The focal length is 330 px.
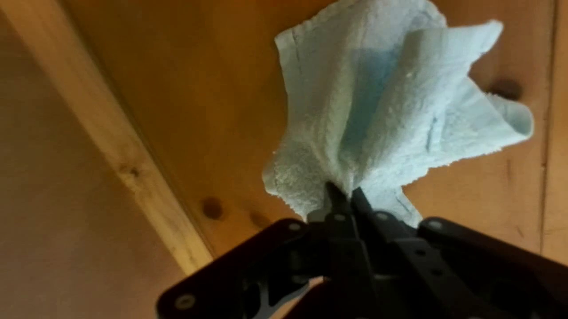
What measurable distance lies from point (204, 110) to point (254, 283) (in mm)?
197

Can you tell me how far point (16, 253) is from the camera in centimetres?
20.5

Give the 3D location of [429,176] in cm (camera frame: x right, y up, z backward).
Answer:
(10.7, -1.1, -24.4)

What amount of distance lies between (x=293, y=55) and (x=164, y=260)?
8.84 inches

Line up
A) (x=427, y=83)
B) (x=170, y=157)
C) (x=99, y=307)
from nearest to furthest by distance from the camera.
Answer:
(x=427, y=83)
(x=99, y=307)
(x=170, y=157)

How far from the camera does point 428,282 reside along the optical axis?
84 millimetres

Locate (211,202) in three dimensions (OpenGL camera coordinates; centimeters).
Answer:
(-7.6, -4.1, -32.9)

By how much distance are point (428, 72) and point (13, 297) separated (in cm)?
26.7

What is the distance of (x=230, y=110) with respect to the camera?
26.3 centimetres

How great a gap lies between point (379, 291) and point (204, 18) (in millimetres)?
210

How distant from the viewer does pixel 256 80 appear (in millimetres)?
242

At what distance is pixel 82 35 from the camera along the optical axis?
0.847 ft

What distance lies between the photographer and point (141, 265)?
0.932 ft

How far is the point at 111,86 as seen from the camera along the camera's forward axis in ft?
0.91

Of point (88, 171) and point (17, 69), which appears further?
point (88, 171)

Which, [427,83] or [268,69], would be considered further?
[268,69]

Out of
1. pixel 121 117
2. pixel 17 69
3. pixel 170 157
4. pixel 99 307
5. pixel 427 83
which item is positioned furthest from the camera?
pixel 170 157

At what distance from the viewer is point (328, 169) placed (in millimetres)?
159

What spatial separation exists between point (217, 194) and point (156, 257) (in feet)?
0.26

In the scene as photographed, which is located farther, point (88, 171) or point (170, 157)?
point (170, 157)

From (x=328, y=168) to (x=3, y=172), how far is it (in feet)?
0.67

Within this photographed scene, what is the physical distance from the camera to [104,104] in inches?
10.65

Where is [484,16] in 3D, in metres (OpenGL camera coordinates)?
(0.110, 0.081, -0.181)
